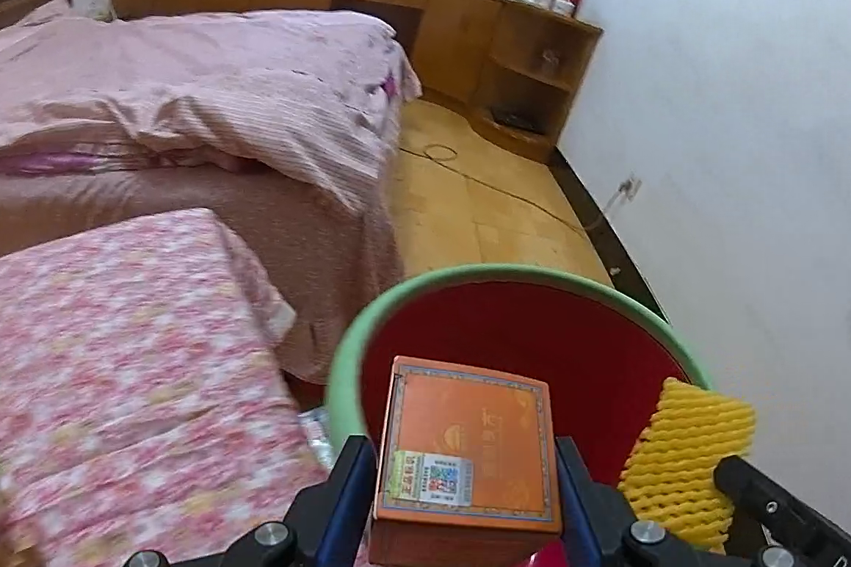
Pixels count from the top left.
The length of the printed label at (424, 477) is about seventeen millimetres.
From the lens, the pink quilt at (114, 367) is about one hundred ninety-five millimetres away.
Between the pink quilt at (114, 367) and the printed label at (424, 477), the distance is two hundred thirteen millimetres.
